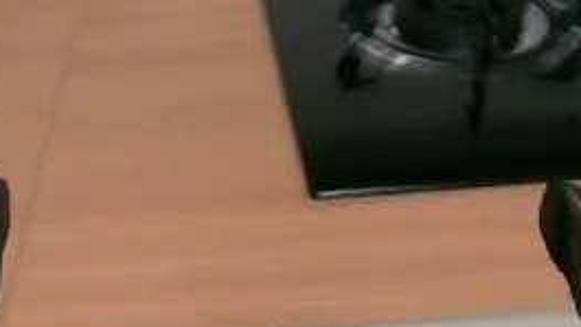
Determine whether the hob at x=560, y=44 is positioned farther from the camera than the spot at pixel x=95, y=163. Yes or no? yes
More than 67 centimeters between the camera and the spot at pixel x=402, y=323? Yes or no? no
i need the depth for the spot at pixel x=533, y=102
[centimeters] That's 60.6 centimeters.
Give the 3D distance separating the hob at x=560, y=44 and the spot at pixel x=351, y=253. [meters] Estimated: 0.340 meters.
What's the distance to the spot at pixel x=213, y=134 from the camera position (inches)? It's about 22.3 inches away.
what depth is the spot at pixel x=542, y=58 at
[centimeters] I'd estimate 66.0 centimeters.
